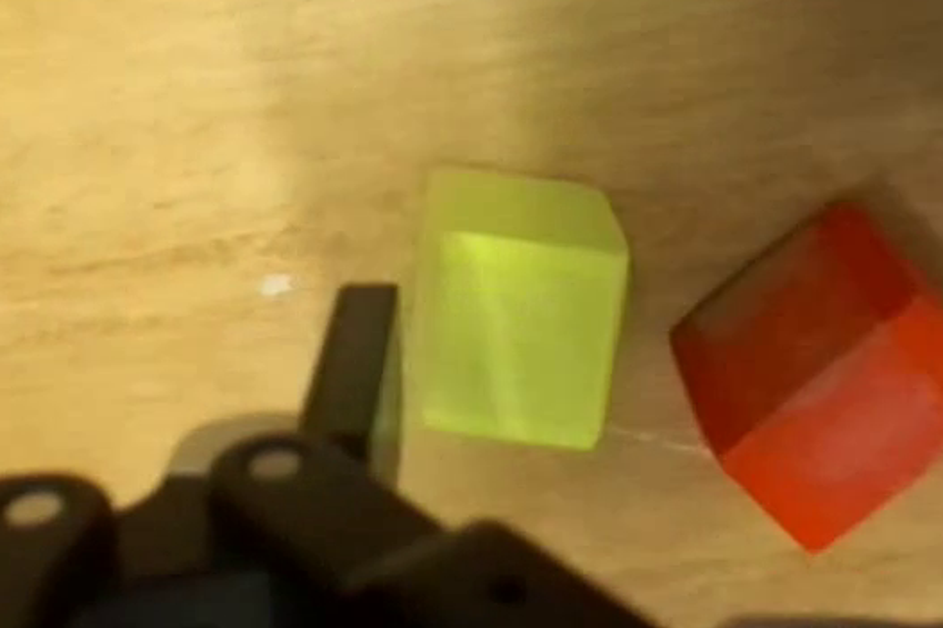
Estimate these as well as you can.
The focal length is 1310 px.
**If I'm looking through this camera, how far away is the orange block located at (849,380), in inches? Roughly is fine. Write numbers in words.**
seven inches

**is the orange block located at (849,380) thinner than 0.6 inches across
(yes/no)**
no

